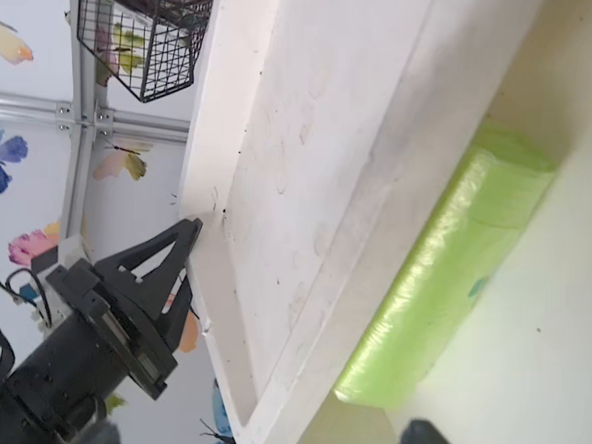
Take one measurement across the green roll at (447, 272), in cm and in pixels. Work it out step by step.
Actual size ≈ 13.3 cm
Endpoints: (372, 405), (524, 139)
Size in the image = √((524 − 372)² + (405 − 139)²) = 306 px
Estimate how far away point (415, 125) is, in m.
0.130
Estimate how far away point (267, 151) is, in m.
0.284
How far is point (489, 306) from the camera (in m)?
0.202
